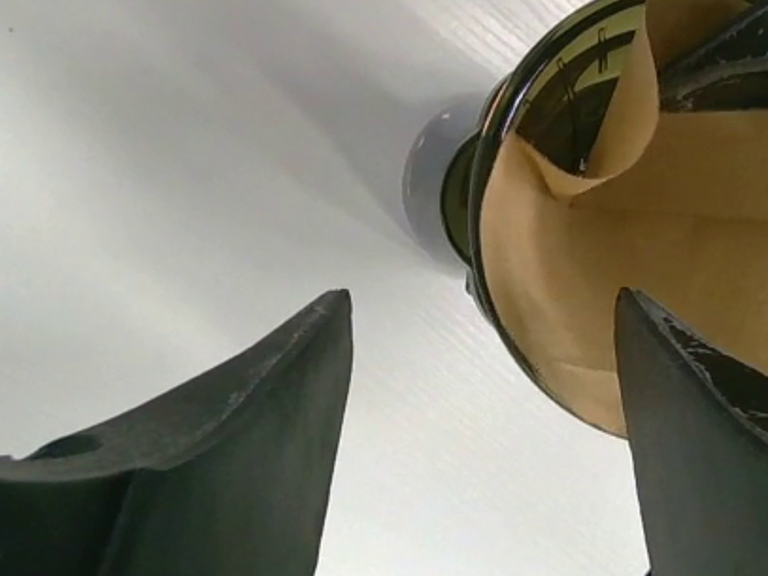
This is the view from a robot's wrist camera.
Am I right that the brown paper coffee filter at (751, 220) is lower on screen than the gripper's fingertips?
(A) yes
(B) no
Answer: B
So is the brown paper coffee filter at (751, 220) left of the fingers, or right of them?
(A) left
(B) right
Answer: B
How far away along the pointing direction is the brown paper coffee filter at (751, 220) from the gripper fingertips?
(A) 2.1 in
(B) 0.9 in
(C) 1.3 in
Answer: B
